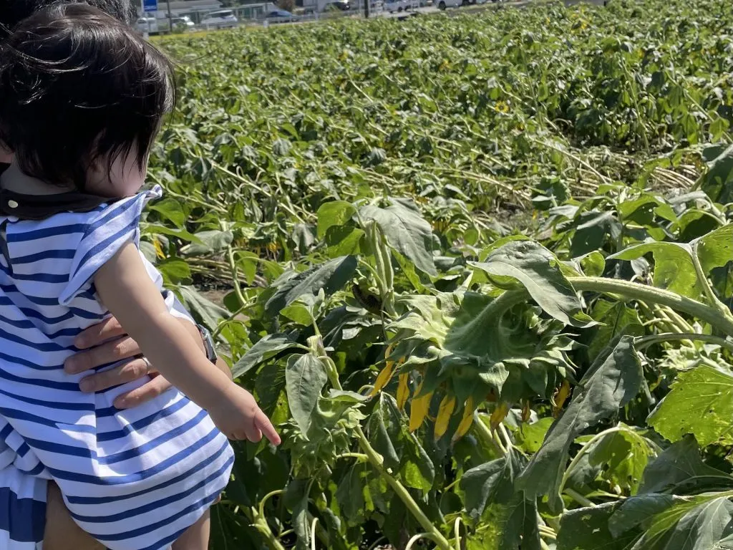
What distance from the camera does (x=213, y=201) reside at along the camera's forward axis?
377 centimetres

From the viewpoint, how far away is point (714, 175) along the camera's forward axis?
80.1 inches

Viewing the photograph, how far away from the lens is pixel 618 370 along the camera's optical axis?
897 mm

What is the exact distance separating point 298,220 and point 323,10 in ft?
122

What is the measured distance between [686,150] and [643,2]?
11428 millimetres

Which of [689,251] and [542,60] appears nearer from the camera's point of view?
[689,251]

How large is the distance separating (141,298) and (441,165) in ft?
10.7

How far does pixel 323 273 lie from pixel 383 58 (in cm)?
782

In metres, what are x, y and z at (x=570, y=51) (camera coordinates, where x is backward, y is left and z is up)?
(-7.29, -1.64, 1.80)

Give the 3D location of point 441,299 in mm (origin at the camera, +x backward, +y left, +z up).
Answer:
(-908, -75, -25)

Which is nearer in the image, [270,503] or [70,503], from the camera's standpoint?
[70,503]

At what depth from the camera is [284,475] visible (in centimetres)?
150

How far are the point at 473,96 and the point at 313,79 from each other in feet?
6.81

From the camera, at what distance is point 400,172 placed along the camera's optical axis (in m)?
3.86

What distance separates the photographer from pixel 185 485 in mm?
1084

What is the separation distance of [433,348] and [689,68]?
5462 mm

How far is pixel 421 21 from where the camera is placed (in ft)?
43.6

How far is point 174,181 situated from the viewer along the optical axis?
143 inches

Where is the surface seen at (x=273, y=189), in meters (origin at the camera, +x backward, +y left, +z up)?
(-3.91, 0.40, 0.37)

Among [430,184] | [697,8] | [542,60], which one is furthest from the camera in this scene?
[697,8]

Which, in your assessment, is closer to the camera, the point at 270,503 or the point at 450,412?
the point at 450,412

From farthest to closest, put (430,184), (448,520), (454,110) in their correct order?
(454,110) > (430,184) > (448,520)

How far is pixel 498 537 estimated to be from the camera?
119cm
